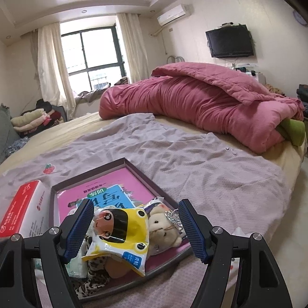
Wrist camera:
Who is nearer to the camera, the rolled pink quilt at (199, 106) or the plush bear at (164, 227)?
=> the plush bear
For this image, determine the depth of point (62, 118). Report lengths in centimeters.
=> 219.5cm
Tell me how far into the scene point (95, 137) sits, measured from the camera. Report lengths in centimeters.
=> 68.4cm
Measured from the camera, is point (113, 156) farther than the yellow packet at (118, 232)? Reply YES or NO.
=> YES
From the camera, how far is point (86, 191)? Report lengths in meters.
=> 0.327m
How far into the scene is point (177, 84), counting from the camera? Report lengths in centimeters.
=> 69.2cm
